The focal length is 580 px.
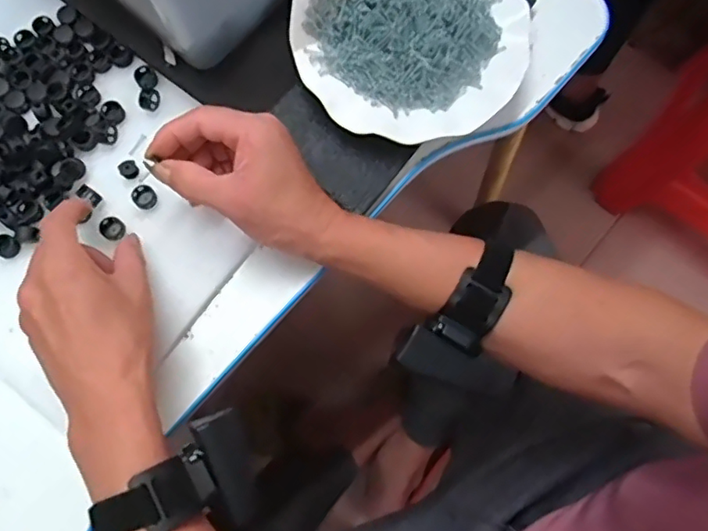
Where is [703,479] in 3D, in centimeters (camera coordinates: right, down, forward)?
(19.9, 12.2, 33.0)

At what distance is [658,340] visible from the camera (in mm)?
356

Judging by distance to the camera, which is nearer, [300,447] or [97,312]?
[97,312]

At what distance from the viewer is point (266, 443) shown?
94.9 cm

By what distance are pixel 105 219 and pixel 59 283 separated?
95 mm

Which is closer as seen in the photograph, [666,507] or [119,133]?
[666,507]

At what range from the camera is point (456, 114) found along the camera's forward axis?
0.445 meters

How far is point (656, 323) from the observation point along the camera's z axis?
14.28 inches

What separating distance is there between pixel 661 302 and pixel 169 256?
13.72 inches

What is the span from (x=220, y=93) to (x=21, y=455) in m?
0.312

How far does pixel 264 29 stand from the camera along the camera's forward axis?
1.540 ft

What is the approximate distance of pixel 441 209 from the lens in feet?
3.774

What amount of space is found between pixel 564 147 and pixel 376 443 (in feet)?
2.383

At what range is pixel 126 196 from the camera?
44.2 cm

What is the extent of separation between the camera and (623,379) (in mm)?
372

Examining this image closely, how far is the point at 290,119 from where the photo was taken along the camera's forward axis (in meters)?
0.459

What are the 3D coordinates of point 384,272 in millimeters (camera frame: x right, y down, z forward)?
(21, 5, 407)

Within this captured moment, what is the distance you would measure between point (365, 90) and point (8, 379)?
0.342m

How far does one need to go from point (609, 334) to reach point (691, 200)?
0.749m

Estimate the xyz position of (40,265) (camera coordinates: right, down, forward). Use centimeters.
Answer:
(-19.4, 0.0, 35.8)

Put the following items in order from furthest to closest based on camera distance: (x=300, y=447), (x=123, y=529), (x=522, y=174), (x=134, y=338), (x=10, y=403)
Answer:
(x=522, y=174) > (x=300, y=447) > (x=10, y=403) > (x=134, y=338) > (x=123, y=529)

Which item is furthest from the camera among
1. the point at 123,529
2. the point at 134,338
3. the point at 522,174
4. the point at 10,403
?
the point at 522,174

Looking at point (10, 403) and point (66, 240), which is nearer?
point (66, 240)
